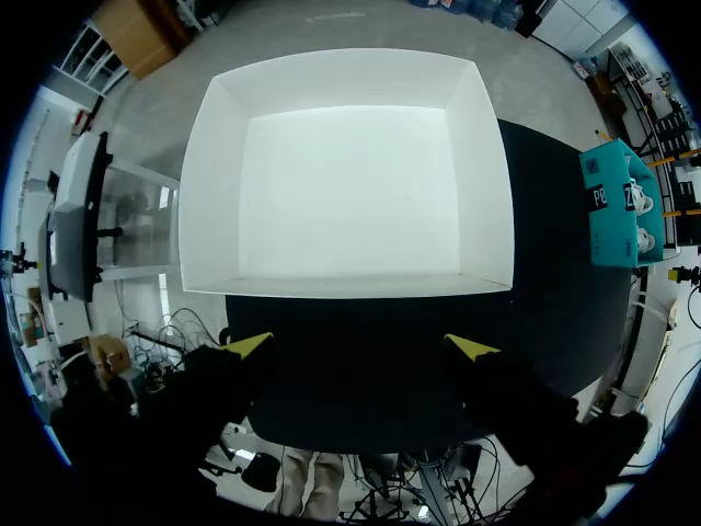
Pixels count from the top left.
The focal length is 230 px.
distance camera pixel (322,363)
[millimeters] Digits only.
361
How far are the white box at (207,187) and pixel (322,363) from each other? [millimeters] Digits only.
330
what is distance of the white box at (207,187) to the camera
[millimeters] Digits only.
265
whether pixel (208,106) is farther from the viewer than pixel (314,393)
No
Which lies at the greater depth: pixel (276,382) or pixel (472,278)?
pixel (276,382)
